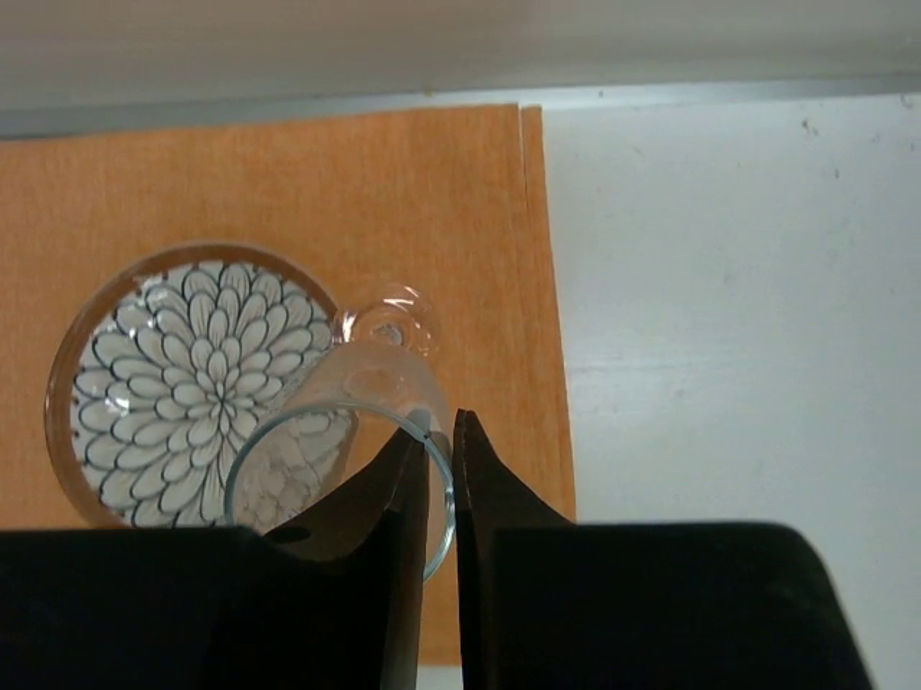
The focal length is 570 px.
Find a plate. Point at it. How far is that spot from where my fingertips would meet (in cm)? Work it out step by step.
Where the fingertips would meet: pixel (443, 422), depth ≈ 14.9 cm
Plate: pixel (196, 344), depth ≈ 39.0 cm
Ahead = object depth - fingertip depth = 39.0 - 14.9 = 24.1 cm
Right of the fingertips ≈ -17.8 cm
Down from the fingertips ≈ -2.3 cm
Straight-line distance = √(ahead² + right² + down²) = √(24.1² + (-17.8)² + (-2.3)²) = 30.0 cm
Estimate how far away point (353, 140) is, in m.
0.41
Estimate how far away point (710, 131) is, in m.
0.43
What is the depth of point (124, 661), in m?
0.03
